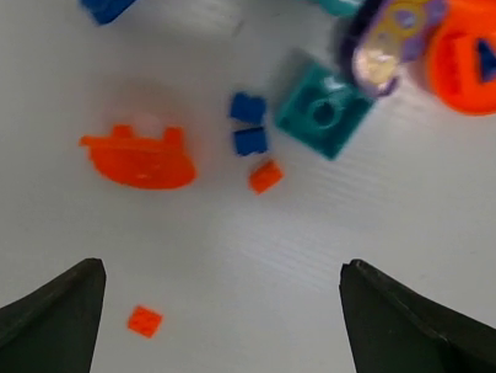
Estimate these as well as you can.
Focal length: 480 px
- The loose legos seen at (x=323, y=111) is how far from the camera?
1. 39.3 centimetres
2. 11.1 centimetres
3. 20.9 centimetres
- 3
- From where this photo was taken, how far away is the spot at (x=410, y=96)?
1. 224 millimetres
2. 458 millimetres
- 1
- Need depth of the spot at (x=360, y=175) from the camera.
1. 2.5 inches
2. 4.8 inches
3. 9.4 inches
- 3
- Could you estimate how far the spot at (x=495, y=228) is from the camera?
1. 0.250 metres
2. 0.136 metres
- 1
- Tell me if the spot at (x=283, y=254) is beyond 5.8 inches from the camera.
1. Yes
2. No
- 1
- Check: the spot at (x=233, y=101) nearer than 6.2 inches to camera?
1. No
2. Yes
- 1
